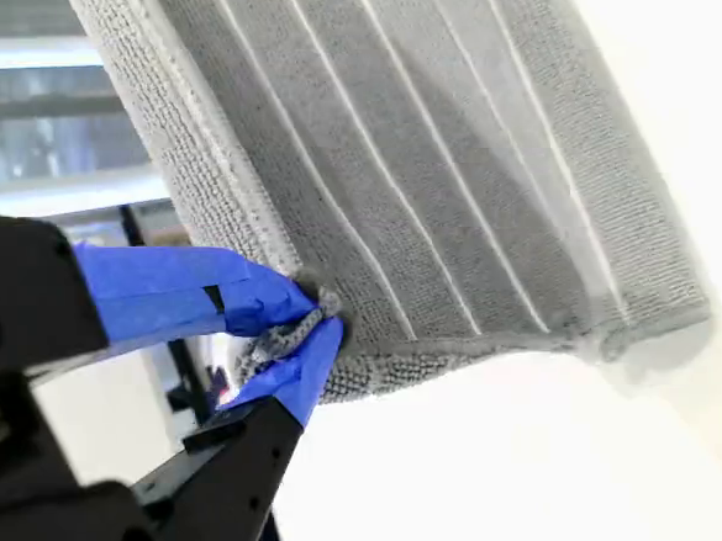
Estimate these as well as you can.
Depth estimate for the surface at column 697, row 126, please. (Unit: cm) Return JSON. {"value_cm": 15.6}
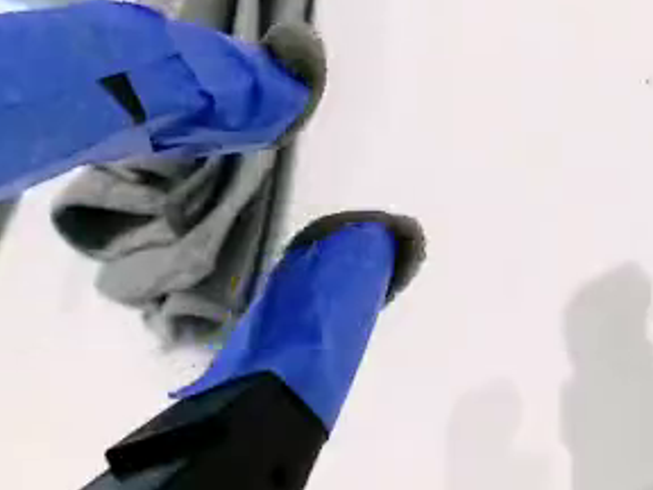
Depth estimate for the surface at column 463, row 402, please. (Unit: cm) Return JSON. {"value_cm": 18.3}
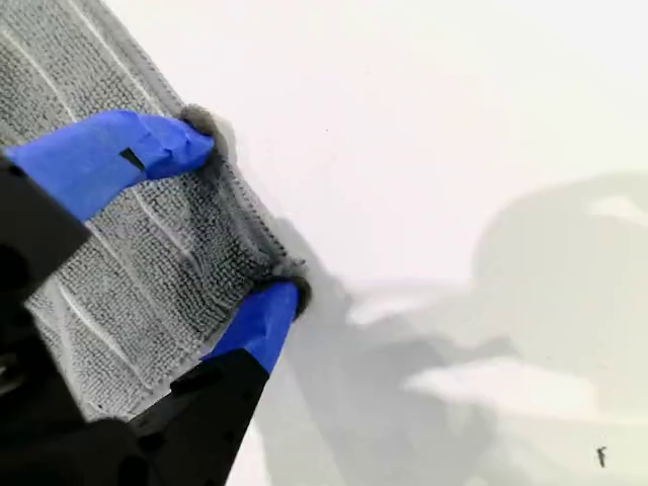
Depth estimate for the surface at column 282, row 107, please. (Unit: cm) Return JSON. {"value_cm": 13.1}
